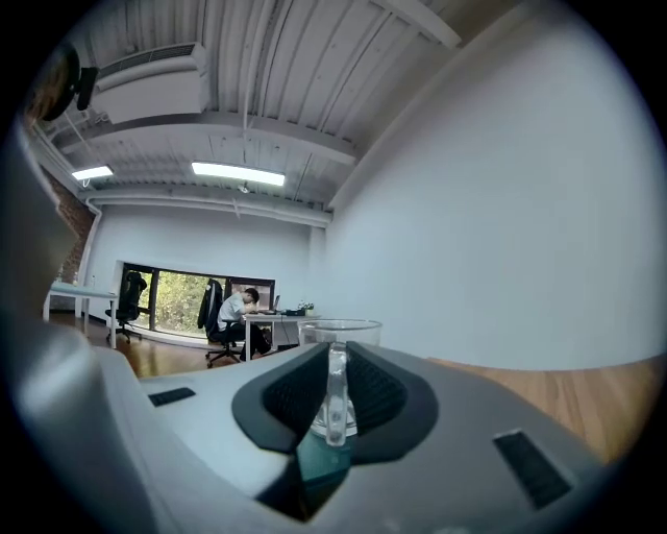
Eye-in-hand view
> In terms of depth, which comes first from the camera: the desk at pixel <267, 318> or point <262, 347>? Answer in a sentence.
Comparing how far the desk at pixel <267, 318> and point <262, 347> are from the camera, the nearer is the desk at pixel <267, 318>.
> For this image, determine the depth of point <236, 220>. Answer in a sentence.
The distance from the camera to point <236, 220> is 2.77 m.
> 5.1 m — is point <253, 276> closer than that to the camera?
yes
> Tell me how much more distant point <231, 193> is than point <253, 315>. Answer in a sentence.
The front-to-back separation from point <253, 315> back to point <231, 193> is 0.55 m.
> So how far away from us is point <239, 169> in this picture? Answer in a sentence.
The depth at point <239, 169> is 1.47 m.
